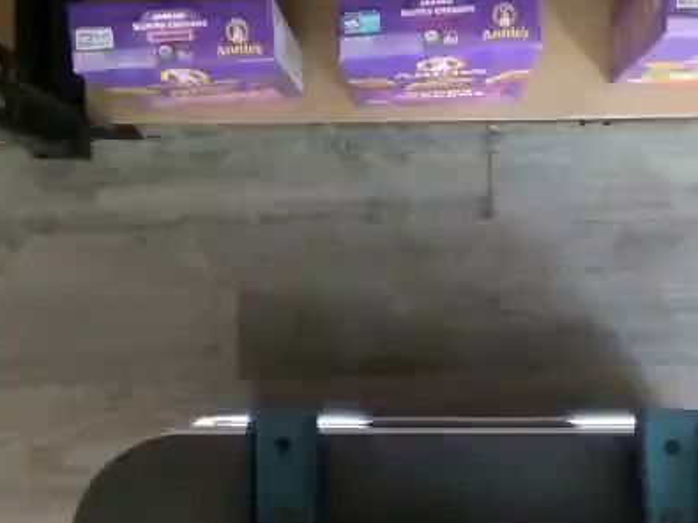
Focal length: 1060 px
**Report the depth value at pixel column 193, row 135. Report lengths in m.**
1.012 m

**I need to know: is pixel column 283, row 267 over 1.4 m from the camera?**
no

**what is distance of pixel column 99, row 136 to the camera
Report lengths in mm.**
1005 mm

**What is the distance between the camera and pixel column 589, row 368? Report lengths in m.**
0.982 m

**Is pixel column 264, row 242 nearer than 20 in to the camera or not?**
no

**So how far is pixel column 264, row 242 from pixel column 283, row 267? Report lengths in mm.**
30 mm

